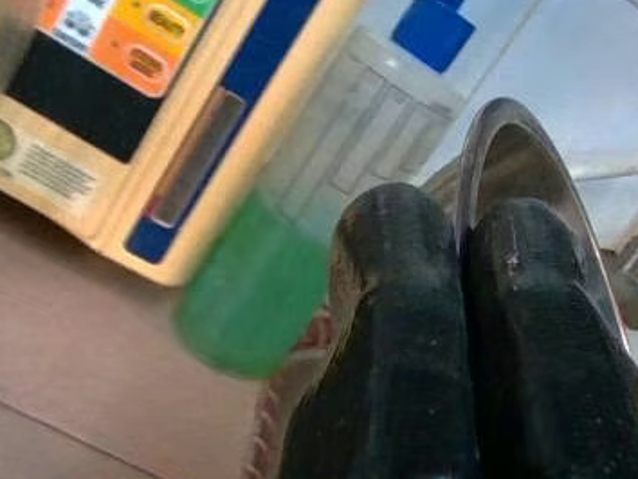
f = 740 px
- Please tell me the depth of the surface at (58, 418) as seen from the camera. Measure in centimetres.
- 28.0 centimetres
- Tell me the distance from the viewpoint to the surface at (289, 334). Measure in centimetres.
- 36.1 centimetres
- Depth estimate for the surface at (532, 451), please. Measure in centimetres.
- 6.0 centimetres
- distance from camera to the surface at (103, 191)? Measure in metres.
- 0.328 metres
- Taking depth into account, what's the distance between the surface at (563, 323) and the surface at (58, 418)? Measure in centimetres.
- 24.9 centimetres
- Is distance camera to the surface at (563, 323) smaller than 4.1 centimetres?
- no
